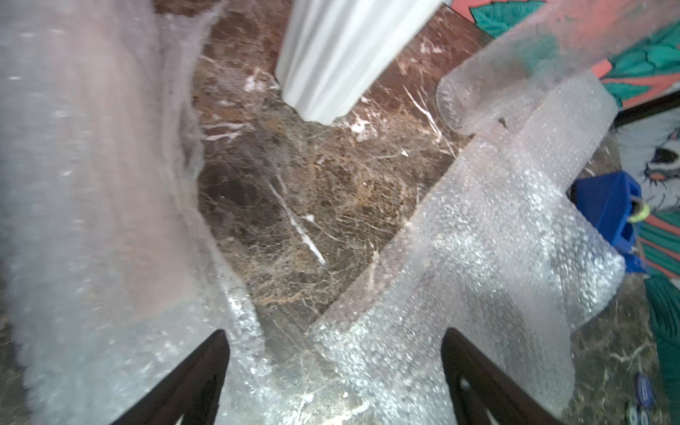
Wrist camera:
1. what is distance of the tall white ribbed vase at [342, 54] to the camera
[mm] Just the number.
159
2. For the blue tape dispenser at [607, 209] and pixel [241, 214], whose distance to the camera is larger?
blue tape dispenser at [607, 209]
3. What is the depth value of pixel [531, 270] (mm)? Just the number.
351
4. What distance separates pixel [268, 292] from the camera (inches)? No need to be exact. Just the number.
8
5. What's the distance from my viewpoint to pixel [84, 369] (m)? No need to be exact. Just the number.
0.11
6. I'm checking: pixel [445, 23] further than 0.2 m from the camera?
Yep.
